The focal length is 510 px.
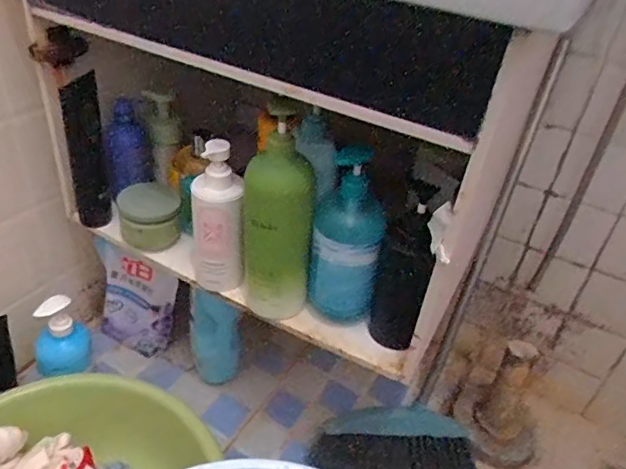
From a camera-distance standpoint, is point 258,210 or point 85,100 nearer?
point 258,210

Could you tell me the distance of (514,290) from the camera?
97.4 cm

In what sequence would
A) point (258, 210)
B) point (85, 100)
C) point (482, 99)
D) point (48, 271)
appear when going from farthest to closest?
point (48, 271) → point (85, 100) → point (258, 210) → point (482, 99)

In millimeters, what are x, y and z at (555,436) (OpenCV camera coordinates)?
(469, 391, 985)

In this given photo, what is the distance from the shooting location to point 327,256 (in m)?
0.583

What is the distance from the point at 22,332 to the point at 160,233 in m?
0.365

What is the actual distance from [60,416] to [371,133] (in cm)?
66.3

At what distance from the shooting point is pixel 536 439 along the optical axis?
0.970 metres

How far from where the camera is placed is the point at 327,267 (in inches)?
23.72

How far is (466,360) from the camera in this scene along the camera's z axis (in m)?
1.096

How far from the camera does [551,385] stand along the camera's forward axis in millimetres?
1083

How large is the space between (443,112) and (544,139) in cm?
52.0

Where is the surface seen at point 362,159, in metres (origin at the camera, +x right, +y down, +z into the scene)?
(0.053, -0.081, 0.541)

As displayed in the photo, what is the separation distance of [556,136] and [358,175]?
0.453 m

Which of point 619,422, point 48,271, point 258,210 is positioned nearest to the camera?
point 258,210

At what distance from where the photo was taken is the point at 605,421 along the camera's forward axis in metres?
1.056

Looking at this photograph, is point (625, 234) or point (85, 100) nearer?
point (85, 100)

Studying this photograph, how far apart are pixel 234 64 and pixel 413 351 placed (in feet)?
1.175

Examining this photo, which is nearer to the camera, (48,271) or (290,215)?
(290,215)

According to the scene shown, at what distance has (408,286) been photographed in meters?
0.589

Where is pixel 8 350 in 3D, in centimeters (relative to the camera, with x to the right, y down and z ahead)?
(-46.8, 17.8, 77.1)

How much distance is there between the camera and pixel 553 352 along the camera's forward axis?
100.4cm

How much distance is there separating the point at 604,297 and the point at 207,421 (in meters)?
0.778
